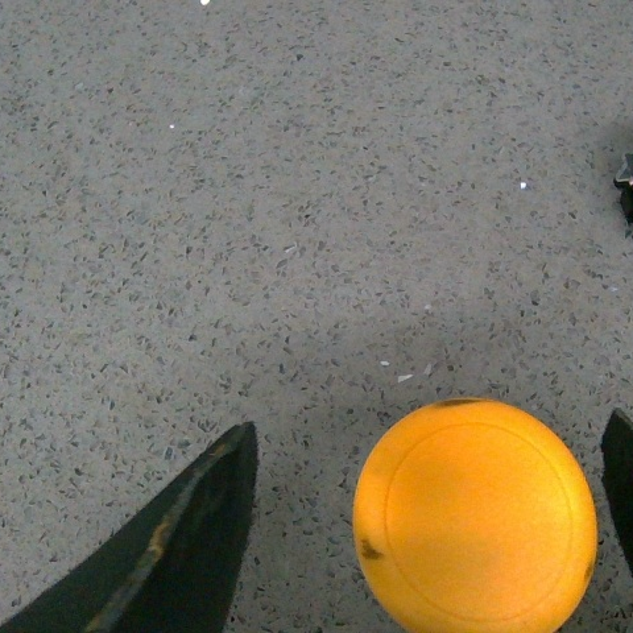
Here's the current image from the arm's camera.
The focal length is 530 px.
Query: Say whether the yellow button located at (x=474, y=513) is less than 1cm from the pincer tips.
Result: no
